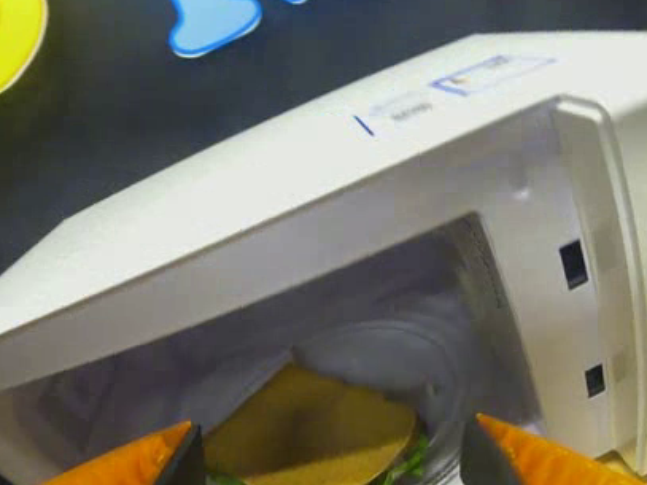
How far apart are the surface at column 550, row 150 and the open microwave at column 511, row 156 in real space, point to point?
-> 0.5 in
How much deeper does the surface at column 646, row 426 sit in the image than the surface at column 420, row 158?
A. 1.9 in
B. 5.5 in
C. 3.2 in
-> A
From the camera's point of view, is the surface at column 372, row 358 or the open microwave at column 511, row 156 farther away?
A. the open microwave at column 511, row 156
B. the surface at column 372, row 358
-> B
